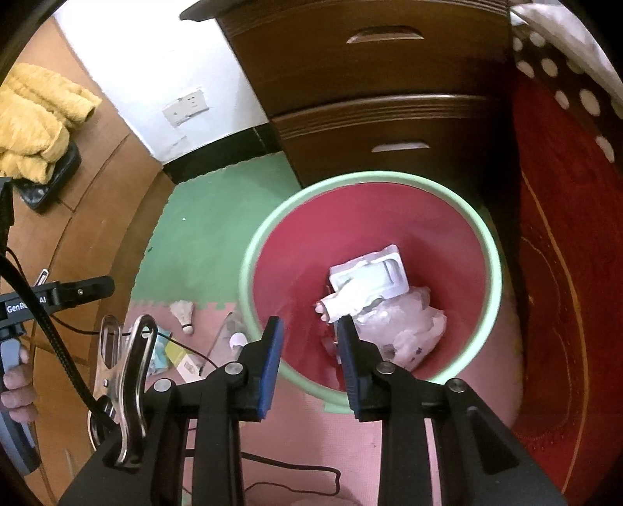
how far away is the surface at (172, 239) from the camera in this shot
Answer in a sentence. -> In this image, the depth of the surface at (172, 239) is roughly 73.9 centimeters.
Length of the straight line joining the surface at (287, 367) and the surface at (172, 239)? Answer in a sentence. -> The surface at (287, 367) and the surface at (172, 239) are 74.5 centimeters apart.
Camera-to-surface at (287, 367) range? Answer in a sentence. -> Seen from the camera, the surface at (287, 367) lies at a depth of 18.6 centimeters.
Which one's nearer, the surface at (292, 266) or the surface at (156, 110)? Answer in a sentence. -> Between the surface at (156, 110) and the surface at (292, 266), the nearer to the camera turns out to be the surface at (292, 266).
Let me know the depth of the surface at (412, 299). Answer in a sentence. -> The estimated depth of the surface at (412, 299) from the camera is 34.0 centimeters.
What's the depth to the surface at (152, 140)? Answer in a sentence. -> Along the camera's viewing axis, the surface at (152, 140) is 70.6 centimeters out.
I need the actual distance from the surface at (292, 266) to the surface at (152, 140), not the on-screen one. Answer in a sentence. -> distance from the surface at (292, 266) to the surface at (152, 140) is roughly 87.8 centimeters
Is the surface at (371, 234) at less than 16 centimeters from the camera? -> No.
